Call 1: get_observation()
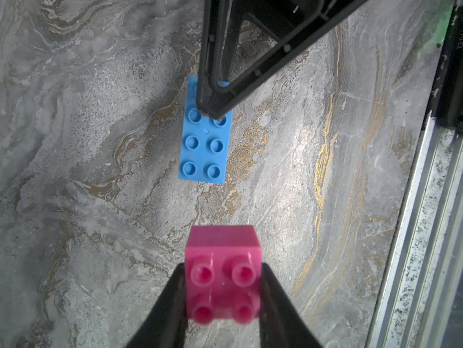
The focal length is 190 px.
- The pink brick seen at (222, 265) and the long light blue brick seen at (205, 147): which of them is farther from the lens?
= long light blue brick
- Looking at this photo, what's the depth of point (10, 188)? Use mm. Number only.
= 190
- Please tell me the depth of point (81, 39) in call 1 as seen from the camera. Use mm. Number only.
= 177
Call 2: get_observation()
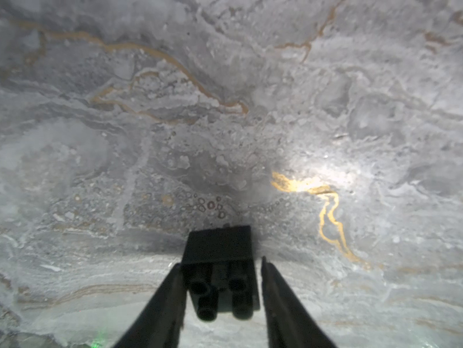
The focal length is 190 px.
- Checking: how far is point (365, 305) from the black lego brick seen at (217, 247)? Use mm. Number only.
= 96
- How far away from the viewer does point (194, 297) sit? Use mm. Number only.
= 89
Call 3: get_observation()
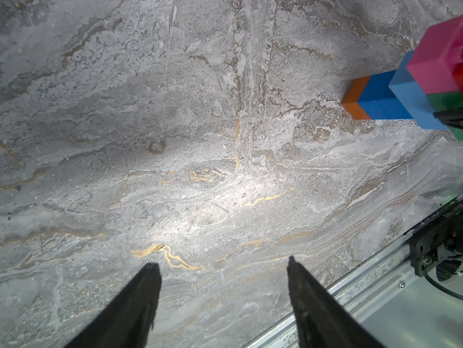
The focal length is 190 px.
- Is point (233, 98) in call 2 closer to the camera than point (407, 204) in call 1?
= Yes.
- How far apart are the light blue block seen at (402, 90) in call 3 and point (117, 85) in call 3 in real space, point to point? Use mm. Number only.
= 227
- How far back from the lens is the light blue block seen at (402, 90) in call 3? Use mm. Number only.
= 158
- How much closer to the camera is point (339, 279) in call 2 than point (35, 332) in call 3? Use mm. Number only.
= 54
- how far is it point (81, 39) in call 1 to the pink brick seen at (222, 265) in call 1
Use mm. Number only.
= 232
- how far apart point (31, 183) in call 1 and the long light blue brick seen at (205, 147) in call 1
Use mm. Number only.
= 200
